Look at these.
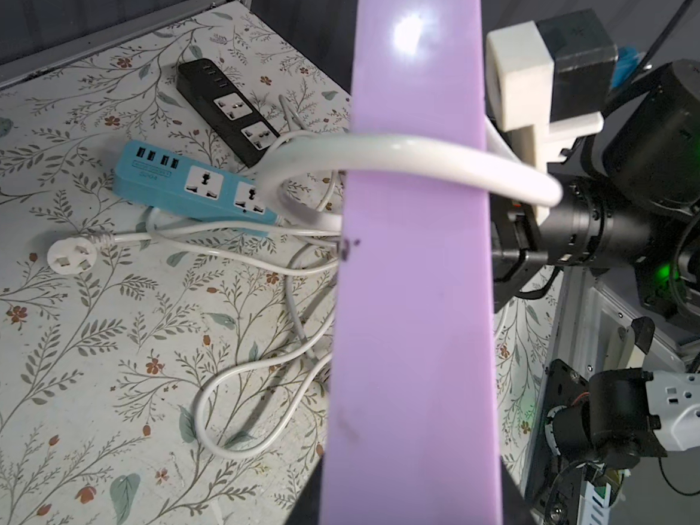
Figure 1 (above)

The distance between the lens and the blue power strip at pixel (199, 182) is 0.457 m.
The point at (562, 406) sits 0.520 m from the camera.
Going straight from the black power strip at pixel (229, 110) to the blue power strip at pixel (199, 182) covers 0.119 m.
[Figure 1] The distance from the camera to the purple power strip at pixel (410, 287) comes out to 0.078 m.
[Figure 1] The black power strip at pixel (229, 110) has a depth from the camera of 0.525 m.
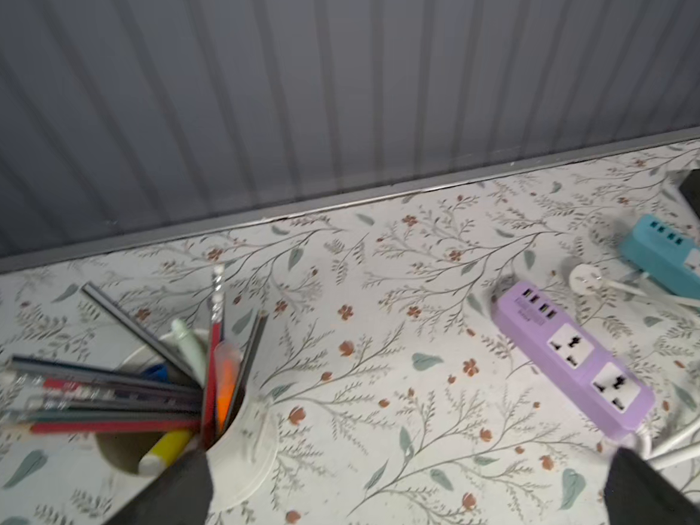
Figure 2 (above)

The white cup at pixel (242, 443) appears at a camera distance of 0.290 m.
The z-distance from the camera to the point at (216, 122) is 0.465 m.
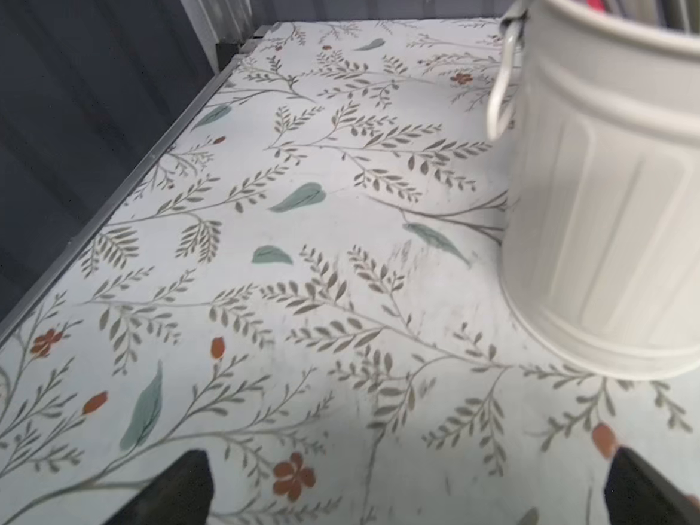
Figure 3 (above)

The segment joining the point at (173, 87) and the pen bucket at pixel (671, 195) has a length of 0.417 m.
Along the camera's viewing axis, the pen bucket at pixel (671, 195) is 0.079 m out.
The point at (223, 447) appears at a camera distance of 0.159 m.
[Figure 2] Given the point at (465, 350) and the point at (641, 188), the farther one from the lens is the point at (641, 188).
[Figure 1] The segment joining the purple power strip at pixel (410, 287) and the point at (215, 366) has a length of 0.377 m.
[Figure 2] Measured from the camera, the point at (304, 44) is 0.413 m away.
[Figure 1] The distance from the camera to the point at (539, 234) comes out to 0.215 m.
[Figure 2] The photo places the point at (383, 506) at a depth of 0.338 m.
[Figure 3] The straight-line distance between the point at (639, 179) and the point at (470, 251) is 0.103 m.
